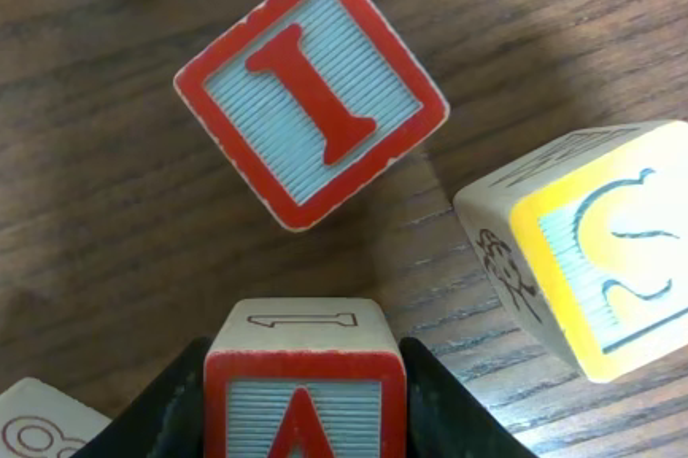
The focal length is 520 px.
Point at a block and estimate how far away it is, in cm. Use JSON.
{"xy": [307, 89], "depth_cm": 7.3}
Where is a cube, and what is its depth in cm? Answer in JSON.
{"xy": [304, 368], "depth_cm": 7.5}
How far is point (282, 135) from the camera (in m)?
0.074
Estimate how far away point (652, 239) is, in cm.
7.3
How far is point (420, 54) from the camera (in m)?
0.104
